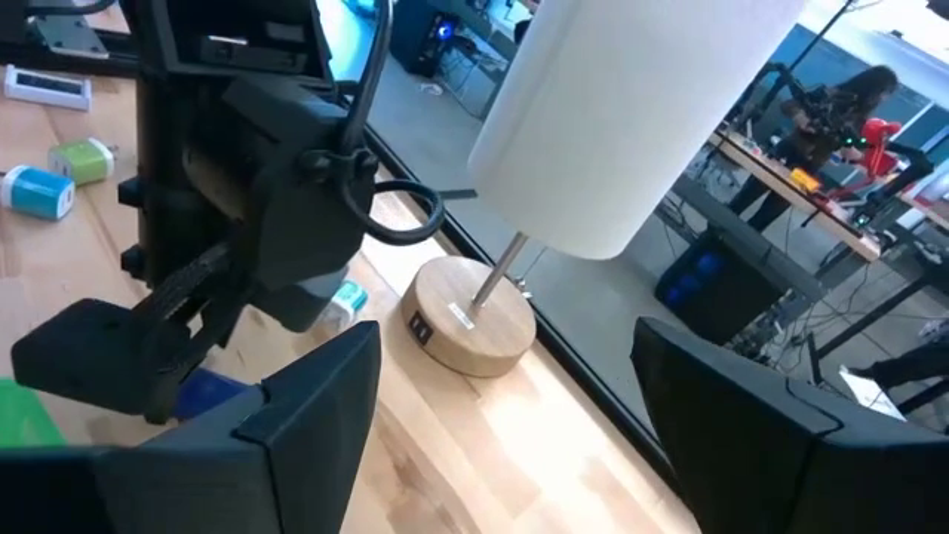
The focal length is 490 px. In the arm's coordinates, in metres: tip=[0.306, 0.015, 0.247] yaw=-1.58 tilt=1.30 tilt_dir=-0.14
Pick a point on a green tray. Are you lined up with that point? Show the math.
Green tray: pixel (27, 427)
Spot straight below the gripper: below the image
Gap right in the image ≈ -0.160 m
Gap up in the image ≈ 0.063 m
Image right, in the arm's axes = (cos(yaw), sin(yaw)) = (cos(-1.58), sin(-1.58)) = (-0.009, -1.000)
Image up, in the arm's axes = (-sin(yaw), cos(yaw)) = (1.000, -0.009)
Move = gap right × image right + gap up × image up = -0.160 × (-0.009, -1.000) + 0.063 × (1.000, -0.009) = (0.064, 0.159) m
Target = tip + move = (0.306, 0.015) + (0.064, 0.159) = (0.370, 0.174) m
Distance to move = √(0.064² + 0.159²) = 0.171 m
Lined up (within 0.02 m)? 0.171 ≥ 0.02, so no
